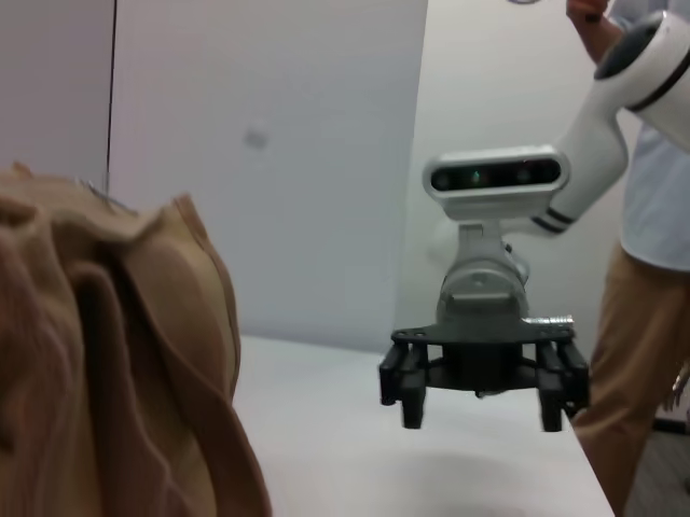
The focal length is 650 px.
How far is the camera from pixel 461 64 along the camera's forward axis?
6.014 ft

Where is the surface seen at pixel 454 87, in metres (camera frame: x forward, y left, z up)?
(1.844, -0.326, 0.487)

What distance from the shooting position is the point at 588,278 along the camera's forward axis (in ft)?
6.294

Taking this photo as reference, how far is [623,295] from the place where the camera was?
1.154 meters

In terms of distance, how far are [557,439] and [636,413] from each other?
613 mm

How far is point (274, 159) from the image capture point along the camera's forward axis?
35.20 inches

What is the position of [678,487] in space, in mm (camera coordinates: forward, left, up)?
(1791, -921, -613)

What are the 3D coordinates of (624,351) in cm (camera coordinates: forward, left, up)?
(116.6, -50.4, -15.9)

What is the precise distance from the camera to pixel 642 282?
1.124 m

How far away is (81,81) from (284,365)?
43.4cm

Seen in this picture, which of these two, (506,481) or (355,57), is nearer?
(506,481)

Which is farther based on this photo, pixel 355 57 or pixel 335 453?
pixel 355 57

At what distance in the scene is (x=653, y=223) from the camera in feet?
3.549

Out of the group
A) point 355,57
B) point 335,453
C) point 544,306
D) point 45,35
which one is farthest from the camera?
point 544,306

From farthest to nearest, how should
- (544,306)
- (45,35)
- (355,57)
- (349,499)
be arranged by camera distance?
(544,306) → (355,57) → (45,35) → (349,499)

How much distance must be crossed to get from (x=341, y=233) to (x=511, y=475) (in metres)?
0.429

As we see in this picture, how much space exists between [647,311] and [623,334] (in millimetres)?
59

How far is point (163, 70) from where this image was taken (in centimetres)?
88.5

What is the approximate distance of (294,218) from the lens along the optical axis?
90.6 cm

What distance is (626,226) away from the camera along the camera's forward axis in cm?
113.5

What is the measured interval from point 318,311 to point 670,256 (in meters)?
0.583

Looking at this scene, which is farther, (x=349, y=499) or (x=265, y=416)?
(x=265, y=416)

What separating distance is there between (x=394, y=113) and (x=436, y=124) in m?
1.031
